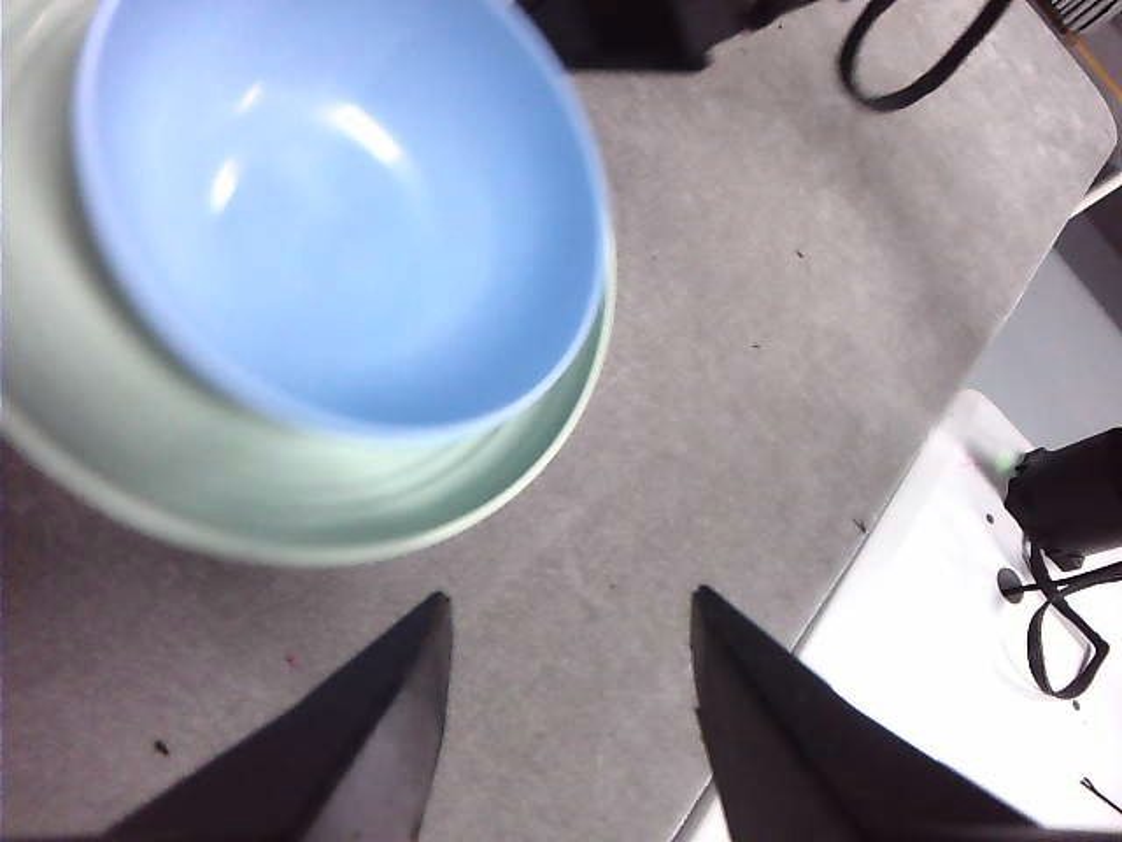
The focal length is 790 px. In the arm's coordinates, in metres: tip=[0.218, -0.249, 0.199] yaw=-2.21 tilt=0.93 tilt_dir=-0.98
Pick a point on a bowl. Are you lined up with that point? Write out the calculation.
Bowl: at (333, 193)
Spot straight below the gripper: (361, 743)
Offset right in the image ≈ -0.043 m
Offset up in the image ≈ 0.164 m
Image right, in the arm's axes = (cos(yaw), sin(yaw)) = (cos(-2.21), sin(-2.21)) = (-0.597, -0.803)
Image up, in the arm's axes = (-sin(yaw), cos(yaw)) = (0.803, -0.597)
Move = offset right * image right + offset up * image up = -0.043 * (-0.597, -0.803) + 0.164 * (0.803, -0.597) = (0.157, -0.063) m
Goal = tip + move = (0.218, -0.249) + (0.157, -0.063) = (0.375, -0.312) m
Length of the move = sqrt(0.157^2 + (-0.063)^2) = 0.169 m
Lined up (within 0.02 m)? 0.169 >= 0.02, so no
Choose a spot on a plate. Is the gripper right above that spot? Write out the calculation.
Plate: at (211, 483)
Spot straight below the gripper: (361, 743)
Offset right in the image ≈ -0.060 m
Offset up in the image ≈ 0.061 m
Image right, in the arm's axes = (cos(yaw), sin(yaw)) = (cos(-2.21), sin(-2.21)) = (-0.597, -0.803)
Image up, in the arm's axes = (-sin(yaw), cos(yaw)) = (0.803, -0.597)
Move = offset right * image right + offset up * image up = -0.060 * (-0.597, -0.803) + 0.061 * (0.803, -0.597) = (0.085, 0.012) m
Goal = tip + move = (0.218, -0.249) + (0.085, 0.012) = (0.303, -0.237) m
Length of the move = sqrt(0.085^2 + 0.012^2) = 0.086 m
Lined up (within 0.02 m)? 0.086 >= 0.02, so no
